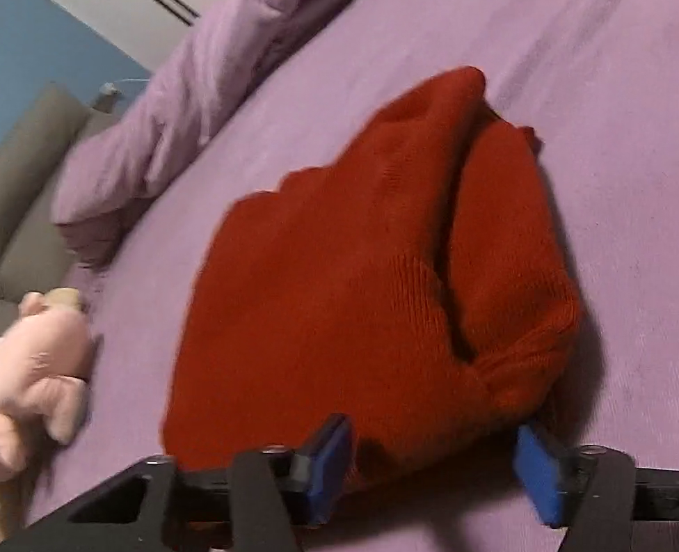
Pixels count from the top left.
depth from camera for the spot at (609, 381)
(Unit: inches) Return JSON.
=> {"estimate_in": 6.2}
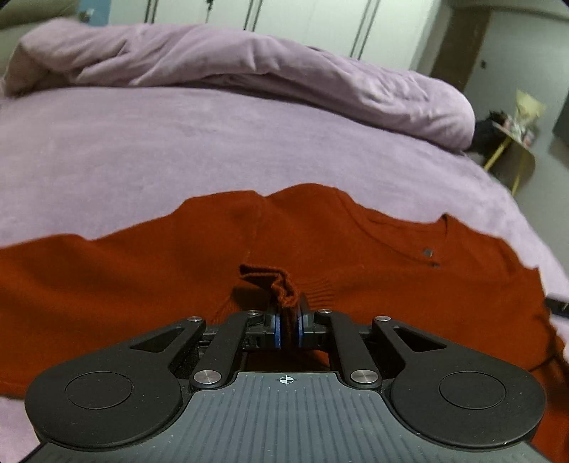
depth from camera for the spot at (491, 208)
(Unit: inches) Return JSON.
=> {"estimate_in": 17.4}
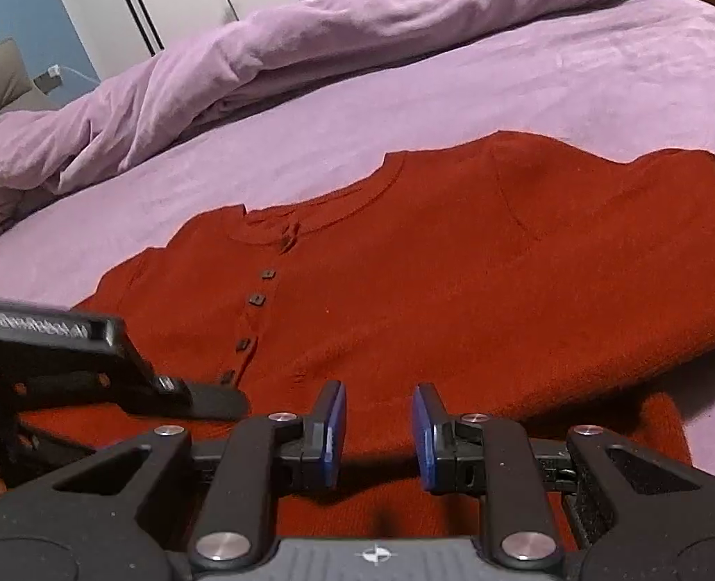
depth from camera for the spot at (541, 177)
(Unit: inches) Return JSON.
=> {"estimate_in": 13.5}
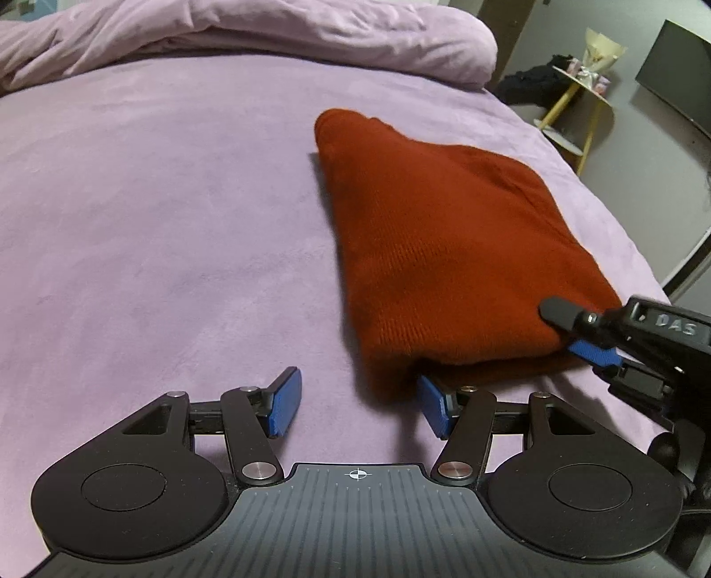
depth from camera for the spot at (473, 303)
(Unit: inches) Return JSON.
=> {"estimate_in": 6.1}
